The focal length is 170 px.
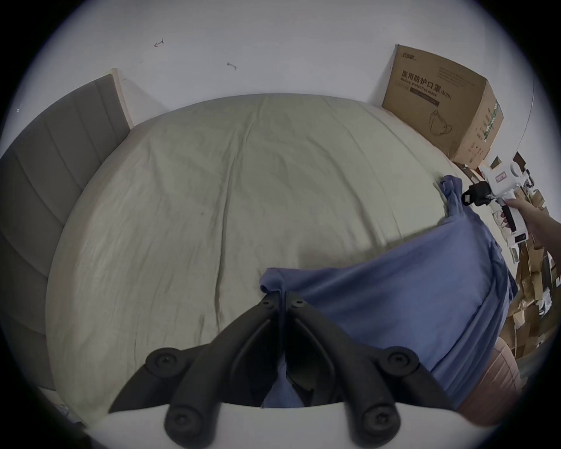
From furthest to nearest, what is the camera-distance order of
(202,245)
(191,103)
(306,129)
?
1. (191,103)
2. (306,129)
3. (202,245)

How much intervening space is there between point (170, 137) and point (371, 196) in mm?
542

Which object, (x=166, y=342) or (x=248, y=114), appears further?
(x=248, y=114)

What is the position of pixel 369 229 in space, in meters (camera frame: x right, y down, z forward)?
(0.123, 0.006, 0.211)

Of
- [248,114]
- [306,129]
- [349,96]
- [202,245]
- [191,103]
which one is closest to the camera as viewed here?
[202,245]

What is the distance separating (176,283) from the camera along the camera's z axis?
0.162 meters

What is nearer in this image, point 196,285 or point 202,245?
point 196,285

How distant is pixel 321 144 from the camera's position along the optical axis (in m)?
0.337

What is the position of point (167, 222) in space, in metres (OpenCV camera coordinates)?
(-0.167, -0.005, 0.209)

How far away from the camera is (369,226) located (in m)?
0.214

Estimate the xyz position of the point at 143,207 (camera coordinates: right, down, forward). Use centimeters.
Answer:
(-24.1, -3.2, 22.5)

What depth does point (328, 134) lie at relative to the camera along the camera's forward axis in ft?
1.232

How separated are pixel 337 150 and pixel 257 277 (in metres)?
0.306

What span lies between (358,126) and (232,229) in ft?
1.689

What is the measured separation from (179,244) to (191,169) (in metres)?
0.160

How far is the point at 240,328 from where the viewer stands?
0.068 metres

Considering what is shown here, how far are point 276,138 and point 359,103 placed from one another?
763 millimetres

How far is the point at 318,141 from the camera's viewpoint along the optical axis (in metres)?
0.343

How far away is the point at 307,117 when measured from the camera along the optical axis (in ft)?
1.453

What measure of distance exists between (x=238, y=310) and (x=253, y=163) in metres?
0.239

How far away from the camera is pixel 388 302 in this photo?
173 millimetres

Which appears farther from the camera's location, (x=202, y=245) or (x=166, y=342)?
(x=202, y=245)

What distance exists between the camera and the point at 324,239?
200mm
